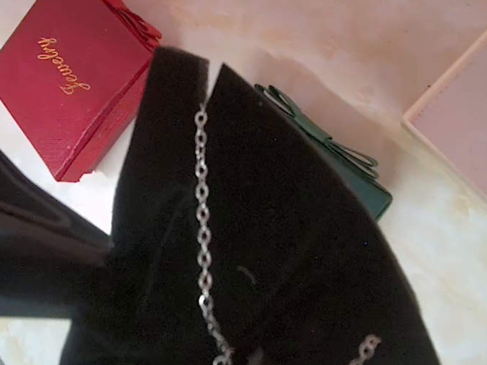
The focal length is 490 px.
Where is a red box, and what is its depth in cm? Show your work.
Pixel: (69, 67)
Endpoints: (27, 137), (124, 3)
Size in pixels = sqrt((124 - 27)**2 + (137 - 3)**2) = 165 px
Physical size ~ 8.8 cm
Distance = focal length * physical size / size in pixels = 490 * 8.8 / 165 = 26.1 cm
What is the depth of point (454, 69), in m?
0.224
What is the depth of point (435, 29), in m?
0.232
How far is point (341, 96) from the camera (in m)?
0.245
